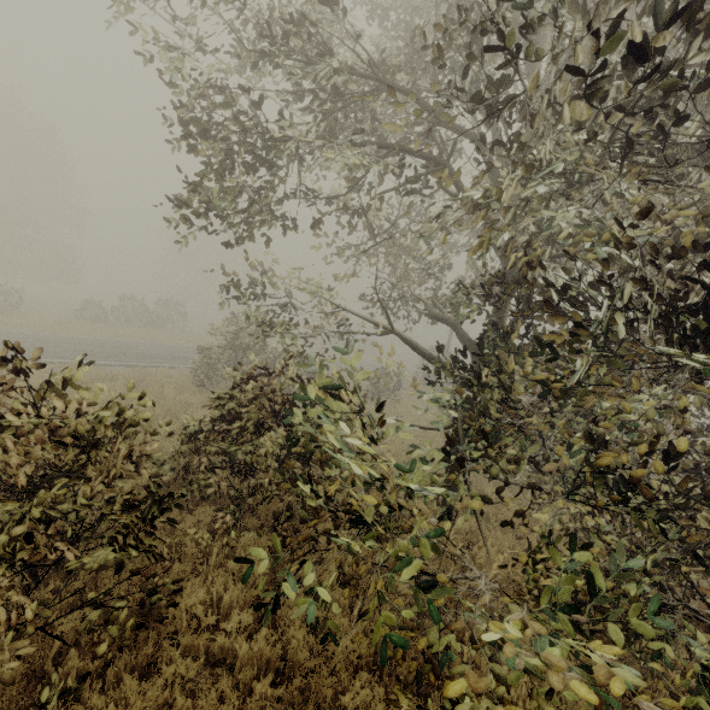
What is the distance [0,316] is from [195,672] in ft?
83.4

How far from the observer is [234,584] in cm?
545

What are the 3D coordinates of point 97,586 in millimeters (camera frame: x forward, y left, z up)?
(4894, 3381, -3038)

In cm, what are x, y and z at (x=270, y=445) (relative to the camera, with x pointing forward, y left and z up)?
(553, 123, -132)

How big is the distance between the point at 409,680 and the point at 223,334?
44.2ft

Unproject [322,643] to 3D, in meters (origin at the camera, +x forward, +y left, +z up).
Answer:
(3.60, 0.31, -2.75)

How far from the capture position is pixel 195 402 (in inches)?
513

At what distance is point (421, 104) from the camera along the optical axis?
639cm

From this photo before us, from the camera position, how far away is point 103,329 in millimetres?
24594

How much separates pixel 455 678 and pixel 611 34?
3.80 m

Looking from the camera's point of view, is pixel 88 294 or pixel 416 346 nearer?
pixel 416 346

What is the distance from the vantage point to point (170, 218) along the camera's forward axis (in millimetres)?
5870

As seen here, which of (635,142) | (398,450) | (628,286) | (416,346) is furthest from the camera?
(398,450)

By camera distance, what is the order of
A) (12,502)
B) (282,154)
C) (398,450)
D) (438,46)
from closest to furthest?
(12,502) → (438,46) → (282,154) → (398,450)

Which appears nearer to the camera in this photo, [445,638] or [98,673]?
[445,638]

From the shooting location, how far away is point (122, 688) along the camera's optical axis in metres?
3.43

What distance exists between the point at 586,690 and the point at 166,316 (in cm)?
3490

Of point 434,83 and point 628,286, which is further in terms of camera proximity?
point 434,83

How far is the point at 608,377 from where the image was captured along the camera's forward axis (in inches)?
121

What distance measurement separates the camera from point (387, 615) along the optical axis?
2.27 metres

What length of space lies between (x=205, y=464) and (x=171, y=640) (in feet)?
8.27

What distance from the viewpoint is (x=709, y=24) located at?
2.45m
